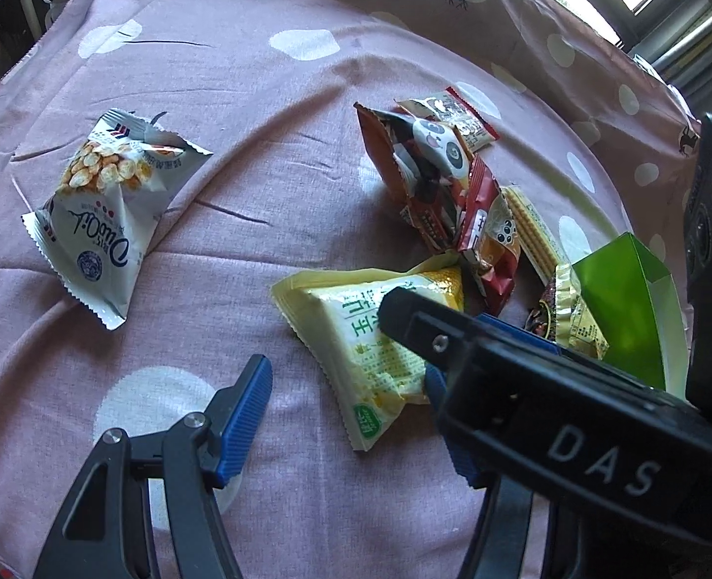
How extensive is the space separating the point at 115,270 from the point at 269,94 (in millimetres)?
151

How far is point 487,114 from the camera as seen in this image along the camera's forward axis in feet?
0.83

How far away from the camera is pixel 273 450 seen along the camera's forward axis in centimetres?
10.6

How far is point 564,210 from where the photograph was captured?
0.26 m

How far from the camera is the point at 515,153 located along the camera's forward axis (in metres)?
0.25

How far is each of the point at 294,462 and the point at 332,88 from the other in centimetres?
22.4

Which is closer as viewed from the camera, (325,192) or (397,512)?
(397,512)

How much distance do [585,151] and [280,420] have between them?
0.56 meters

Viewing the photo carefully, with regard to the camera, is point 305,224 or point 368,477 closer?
point 368,477

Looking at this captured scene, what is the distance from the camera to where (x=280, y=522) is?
94mm

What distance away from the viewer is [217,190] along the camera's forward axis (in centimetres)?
13.6

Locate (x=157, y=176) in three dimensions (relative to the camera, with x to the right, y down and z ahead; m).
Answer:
(-0.077, -0.044, 0.094)

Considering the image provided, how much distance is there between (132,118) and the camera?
93 mm

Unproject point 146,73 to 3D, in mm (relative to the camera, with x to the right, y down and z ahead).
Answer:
(-153, -157, 137)

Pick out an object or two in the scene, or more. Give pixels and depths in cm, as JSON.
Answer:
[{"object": "white pack", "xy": [100, 208], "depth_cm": 7.8}]

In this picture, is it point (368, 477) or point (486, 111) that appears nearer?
point (368, 477)

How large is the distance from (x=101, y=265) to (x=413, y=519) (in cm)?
17.3

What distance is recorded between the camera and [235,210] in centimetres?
13.7
